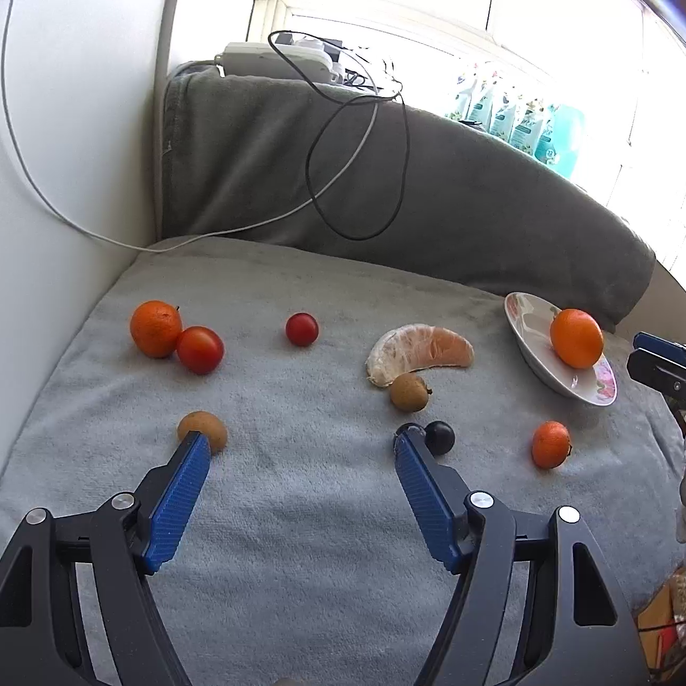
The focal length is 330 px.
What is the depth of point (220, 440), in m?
0.17
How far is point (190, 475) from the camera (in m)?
0.09
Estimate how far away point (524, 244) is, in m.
0.35
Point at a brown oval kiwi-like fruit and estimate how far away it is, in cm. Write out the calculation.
Location: (409, 391)
Edges: (396, 406), (423, 379)
Apparent size = √((423 - 396)² + (406 - 379)²) = 38 px
Actual size ≈ 2.6 cm
Depth = focal length · actual size / apparent size = 330 · 2.6 / 38 = 22.6 cm
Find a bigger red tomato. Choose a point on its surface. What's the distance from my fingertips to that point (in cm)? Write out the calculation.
Where the fingertips would meet: at (302, 435), depth ≈ 13.1 cm
Bigger red tomato: at (198, 344), depth ≈ 20.6 cm
Ahead = object depth - fingertip depth = 20.6 - 13.1 = 7.5 cm
Right of the fingertips ≈ -6.8 cm
Down from the fingertips ≈ -3.9 cm
Distance = √(ahead² + right² + down²) = √(7.5² + (-6.8)² + (-3.9)²) = 10.8 cm
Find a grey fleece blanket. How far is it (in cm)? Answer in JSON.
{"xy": [304, 570], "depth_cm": 13.4}
